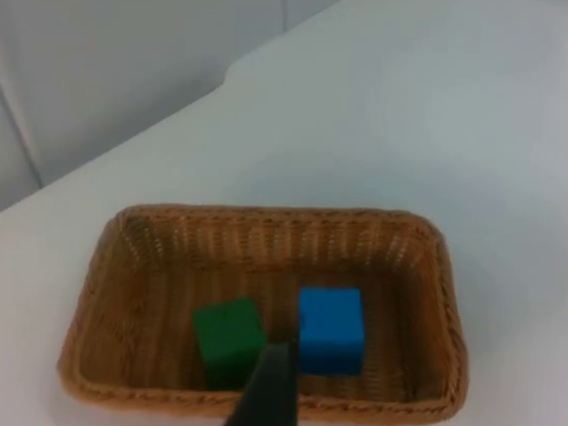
The point at 278,183 is at a depth of 68.3 centimeters.
The point at 358,179 is at a depth of 68.5 centimeters.
The basket near 267,213 is at a depth of 56.1 centimeters.
The point at 128,36 is at a depth of 69.5 centimeters.
The point at 118,266 is at a depth of 53.9 centimeters.
The point at 526,276 is at a depth of 59.1 centimeters.
The point at 39,108 appears at a camera distance of 66.0 centimeters.
The point at 319,264 has a depth from the camera of 58.0 centimeters.
